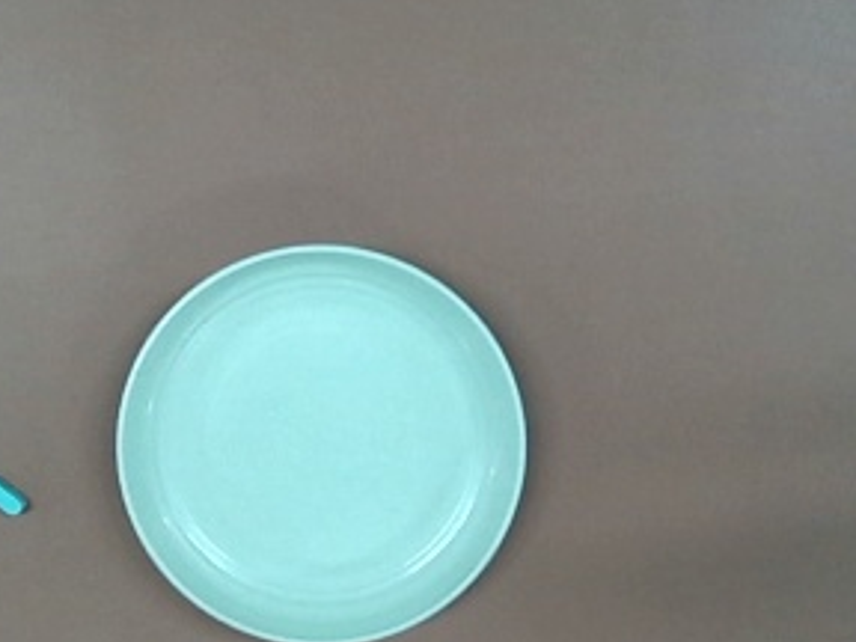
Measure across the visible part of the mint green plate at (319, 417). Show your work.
Real size: about 20.0 cm
Edge pixels: (117, 447), (524, 447)
Size in pixels = 524 - 117 = 407 px
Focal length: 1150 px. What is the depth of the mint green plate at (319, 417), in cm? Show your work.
Distance = focal length * real size / size in pixels = 1150 * 20.0 / 407 = 56.5 cm
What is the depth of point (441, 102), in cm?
56.8
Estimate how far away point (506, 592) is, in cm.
59.5
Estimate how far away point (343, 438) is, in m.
0.582
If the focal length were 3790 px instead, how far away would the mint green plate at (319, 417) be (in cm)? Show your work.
Distance = focal length * real size / size in pixels = 3790 * 20.0 / 407 = 186.2 cm
